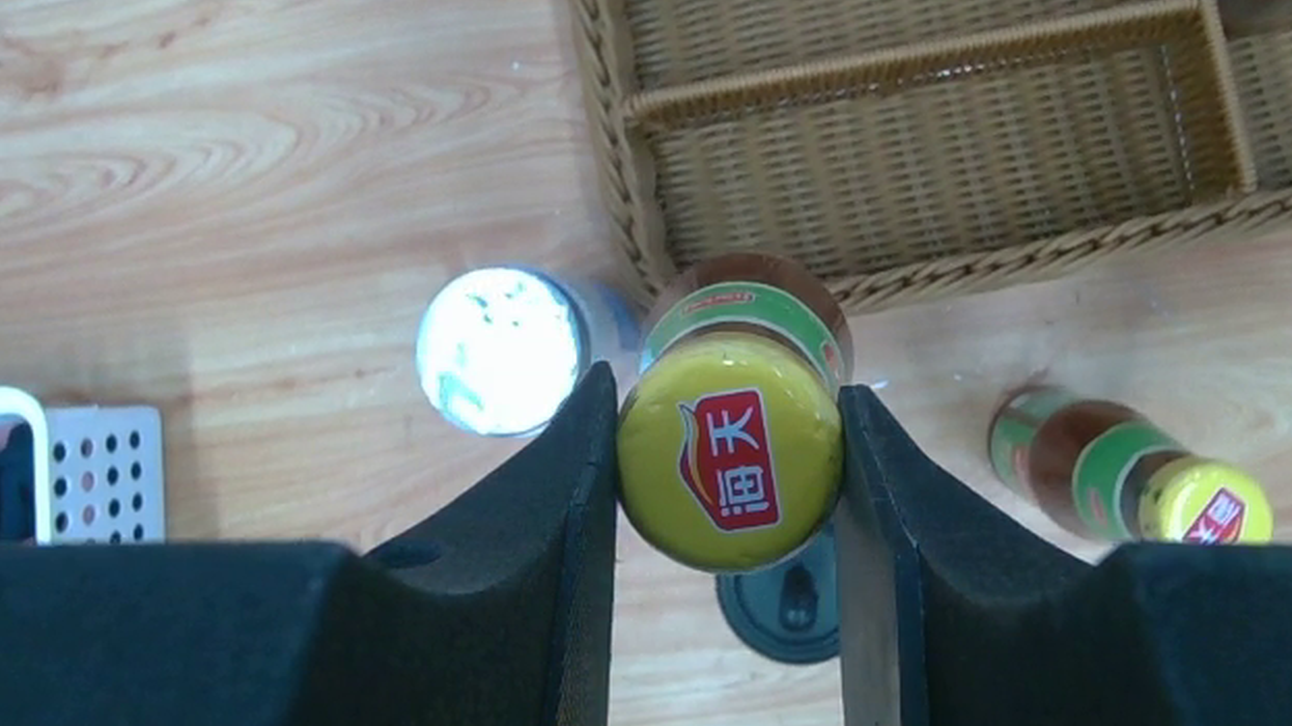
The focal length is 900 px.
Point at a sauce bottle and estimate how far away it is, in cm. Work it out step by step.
Position in the image: (1087, 457)
Edge pixels: (1102, 538), (1156, 429)
Apparent span = √((1156 - 1102)² + (538 - 429)²) = 122 px
Actual span ≈ 4.0 cm
Depth = focal length × actual span / apparent span = 900 × 4.0 / 122 = 29.5 cm
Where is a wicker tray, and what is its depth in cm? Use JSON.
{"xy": [921, 94], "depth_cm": 43.7}
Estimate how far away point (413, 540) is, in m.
0.080
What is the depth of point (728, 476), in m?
0.122
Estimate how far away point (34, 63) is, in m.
0.467
